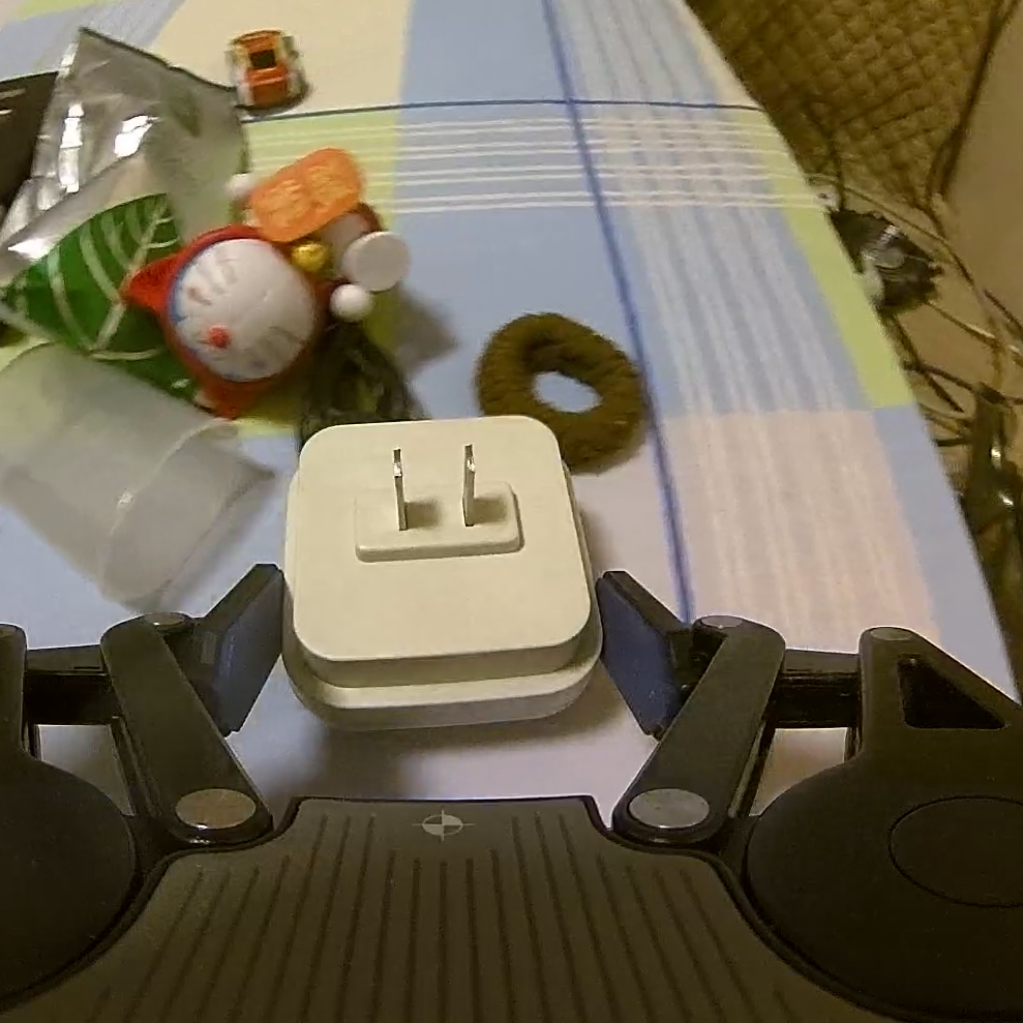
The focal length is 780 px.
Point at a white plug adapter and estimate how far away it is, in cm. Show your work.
Location: (438, 562)
Edges: (285, 582), (590, 563)
Apparent size = sqrt((590 - 285)^2 + (582 - 563)^2) = 306 px
Real size: about 5.2 cm
Depth = focal length * real size / apparent size = 780 * 5.2 / 306 = 13.3 cm
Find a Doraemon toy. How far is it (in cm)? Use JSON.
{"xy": [236, 312], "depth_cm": 19.6}
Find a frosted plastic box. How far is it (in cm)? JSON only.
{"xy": [102, 472], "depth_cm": 18.0}
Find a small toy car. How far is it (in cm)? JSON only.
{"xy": [266, 67], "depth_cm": 33.2}
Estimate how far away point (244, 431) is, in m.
0.22
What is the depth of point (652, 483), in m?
0.21
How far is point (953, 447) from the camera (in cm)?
49.8
